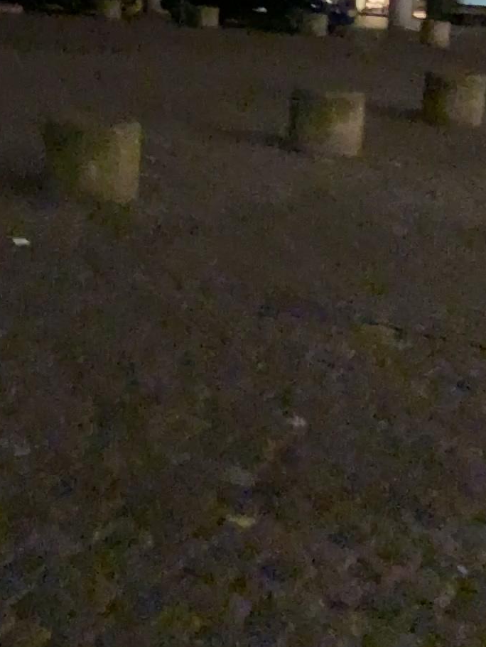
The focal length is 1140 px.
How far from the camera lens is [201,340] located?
12.6 ft

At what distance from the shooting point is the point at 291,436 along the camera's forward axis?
311cm

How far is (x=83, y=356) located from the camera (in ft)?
11.9

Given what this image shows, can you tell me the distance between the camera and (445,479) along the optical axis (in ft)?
9.57

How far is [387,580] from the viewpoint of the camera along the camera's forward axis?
2.44 m

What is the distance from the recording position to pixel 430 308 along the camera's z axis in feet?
14.1

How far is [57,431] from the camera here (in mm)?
3059
